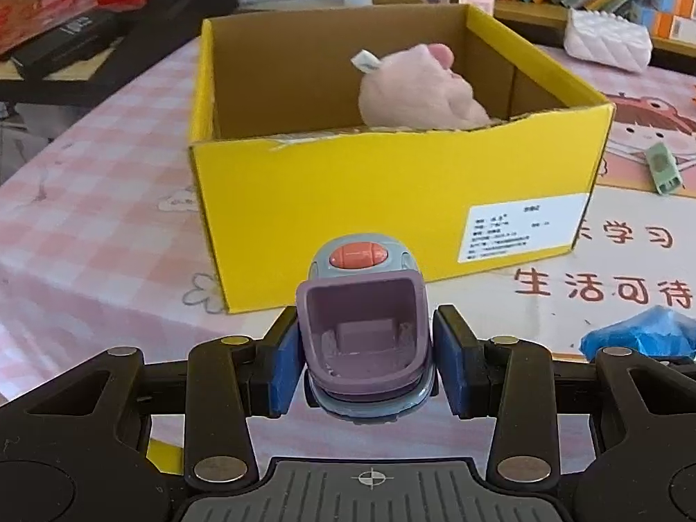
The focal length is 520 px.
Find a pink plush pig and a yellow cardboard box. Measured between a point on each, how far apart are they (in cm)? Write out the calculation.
Pink plush pig: at (421, 96), depth ≈ 33.0 cm
Yellow cardboard box: at (394, 200), depth ≈ 27.7 cm
Offset across the image ≈ 6.9 cm
Depth offset = 33.0 - 27.7 = 5.3 cm
Straight-line distance = sqrt(offset across the image^2 + depth offset^2) = sqrt(6.9^2 + 5.3^2) = 8.7 cm
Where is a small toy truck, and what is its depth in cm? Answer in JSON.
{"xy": [364, 325], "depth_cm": 14.0}
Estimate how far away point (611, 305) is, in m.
0.311
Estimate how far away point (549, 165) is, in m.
0.294
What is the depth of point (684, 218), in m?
0.388
